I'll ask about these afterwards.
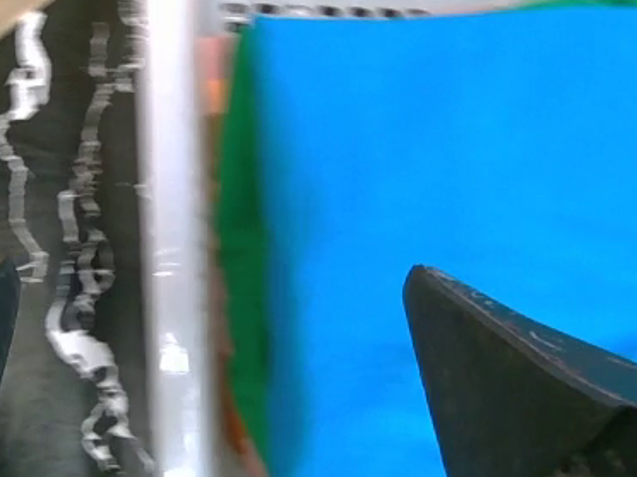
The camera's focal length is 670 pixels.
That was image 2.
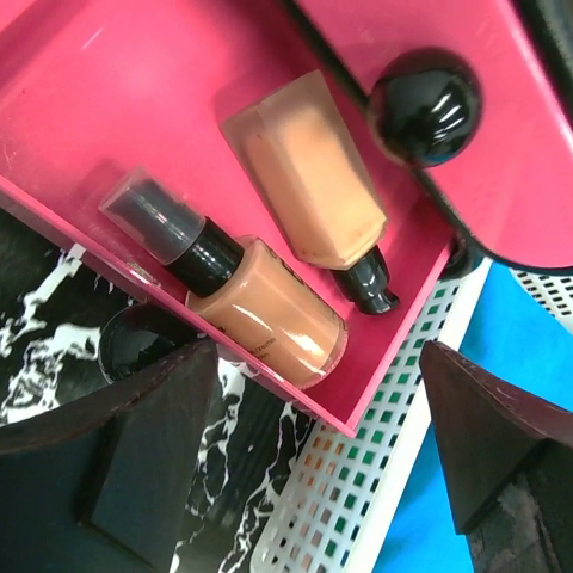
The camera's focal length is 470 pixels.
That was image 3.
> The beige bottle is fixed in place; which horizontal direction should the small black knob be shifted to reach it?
left
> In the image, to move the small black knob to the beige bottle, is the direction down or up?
down
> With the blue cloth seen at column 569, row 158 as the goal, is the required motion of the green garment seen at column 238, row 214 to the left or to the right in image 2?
right
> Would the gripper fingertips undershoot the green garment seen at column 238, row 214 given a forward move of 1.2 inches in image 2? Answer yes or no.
yes
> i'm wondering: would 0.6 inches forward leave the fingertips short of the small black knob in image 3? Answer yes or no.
yes
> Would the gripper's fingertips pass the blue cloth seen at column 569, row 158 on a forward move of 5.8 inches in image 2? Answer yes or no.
yes
